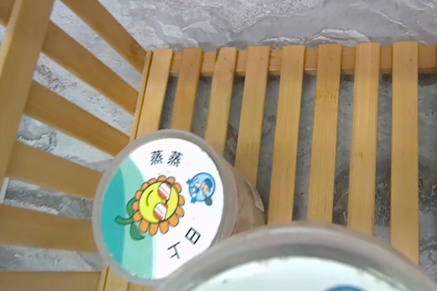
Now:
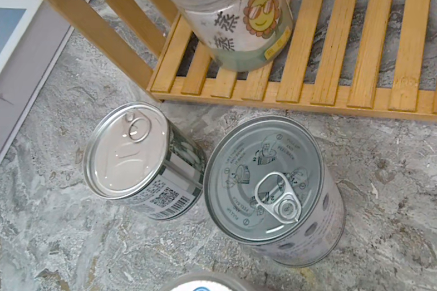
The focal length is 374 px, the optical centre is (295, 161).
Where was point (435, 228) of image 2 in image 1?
out of view
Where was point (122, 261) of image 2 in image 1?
out of view
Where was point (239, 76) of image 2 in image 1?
hidden
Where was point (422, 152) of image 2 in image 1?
out of view
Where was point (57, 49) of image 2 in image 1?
out of view
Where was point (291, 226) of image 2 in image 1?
out of view
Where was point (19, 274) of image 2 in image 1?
out of view
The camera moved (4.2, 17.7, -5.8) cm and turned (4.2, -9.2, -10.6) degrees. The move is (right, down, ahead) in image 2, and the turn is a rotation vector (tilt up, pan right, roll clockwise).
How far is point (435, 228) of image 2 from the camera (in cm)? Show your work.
Match in image 1: out of view, so can't triangulate
Estimated depth ≈ 26.2 cm
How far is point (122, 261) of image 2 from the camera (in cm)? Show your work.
Match in image 1: out of view, so can't triangulate
Estimated depth ≈ 32.4 cm
